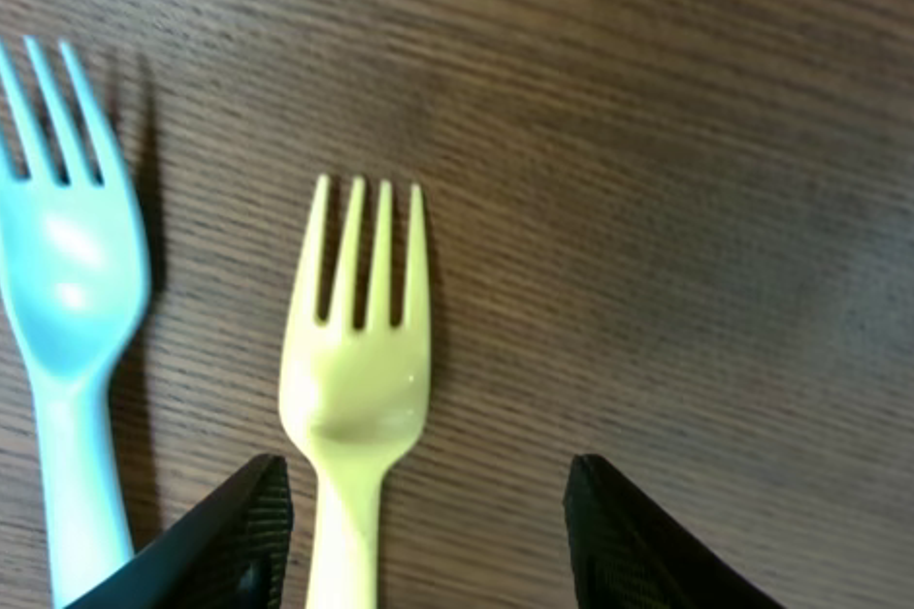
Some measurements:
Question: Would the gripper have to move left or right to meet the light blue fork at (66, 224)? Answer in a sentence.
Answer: With respect to the fingers, the light blue fork at (66, 224) is located on the left.

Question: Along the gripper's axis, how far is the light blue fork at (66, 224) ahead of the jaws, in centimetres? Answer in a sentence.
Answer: Depth-wise, along the approach, the light blue fork at (66, 224) lies in front of the fingers by 2.6 centimetres.

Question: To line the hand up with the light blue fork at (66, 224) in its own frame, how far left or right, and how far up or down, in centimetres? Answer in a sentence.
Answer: In the gripper's frame, pointing the fingers straight at the light blue fork at (66, 224) calls for a shift of 6.1 centimetres left and 3.2 centimetres up.

